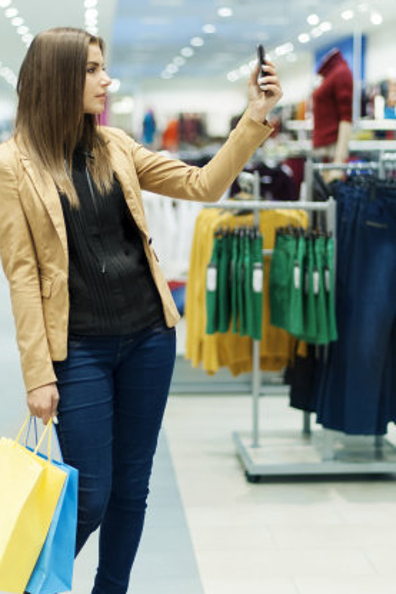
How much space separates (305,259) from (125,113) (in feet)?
127

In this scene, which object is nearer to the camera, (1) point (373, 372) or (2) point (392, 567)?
(2) point (392, 567)

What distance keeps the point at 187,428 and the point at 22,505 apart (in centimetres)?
286

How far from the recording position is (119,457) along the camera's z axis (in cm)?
249

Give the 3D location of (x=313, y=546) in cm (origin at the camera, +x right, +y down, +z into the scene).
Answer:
(39, 84, 359)

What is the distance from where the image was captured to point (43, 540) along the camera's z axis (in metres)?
2.29

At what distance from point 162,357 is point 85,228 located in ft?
1.13

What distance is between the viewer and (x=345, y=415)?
408 centimetres

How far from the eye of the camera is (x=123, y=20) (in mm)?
19997

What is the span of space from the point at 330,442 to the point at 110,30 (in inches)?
717

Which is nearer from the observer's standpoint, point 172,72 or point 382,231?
point 382,231

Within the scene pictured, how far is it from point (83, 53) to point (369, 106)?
410 inches

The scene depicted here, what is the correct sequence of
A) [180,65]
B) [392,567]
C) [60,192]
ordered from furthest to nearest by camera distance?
[180,65] > [392,567] > [60,192]

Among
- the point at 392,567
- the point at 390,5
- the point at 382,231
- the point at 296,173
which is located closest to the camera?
the point at 392,567

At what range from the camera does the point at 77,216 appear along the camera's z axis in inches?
91.9

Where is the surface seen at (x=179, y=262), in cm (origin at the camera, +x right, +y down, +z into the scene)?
(-11, -20, 609)

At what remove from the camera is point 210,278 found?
4.19m

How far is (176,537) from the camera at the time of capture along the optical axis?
3.65 m

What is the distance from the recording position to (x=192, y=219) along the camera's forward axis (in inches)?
241

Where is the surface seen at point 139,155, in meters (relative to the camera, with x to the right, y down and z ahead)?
(-0.14, -0.34, 2.52)

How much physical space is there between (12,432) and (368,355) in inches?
71.3

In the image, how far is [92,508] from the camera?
2.38 metres

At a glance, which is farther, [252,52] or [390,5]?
[252,52]
